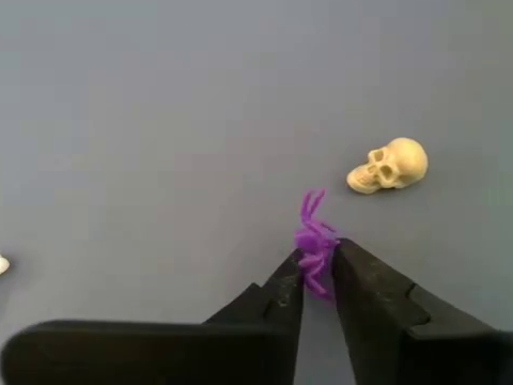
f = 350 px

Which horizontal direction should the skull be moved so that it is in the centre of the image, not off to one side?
left
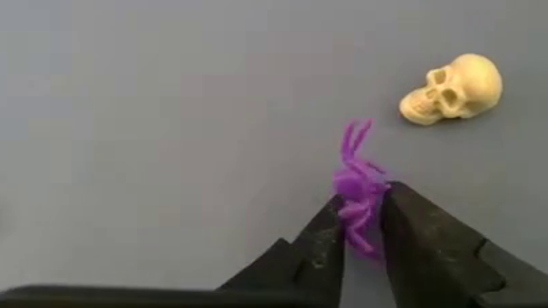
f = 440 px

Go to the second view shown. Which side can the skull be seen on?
right
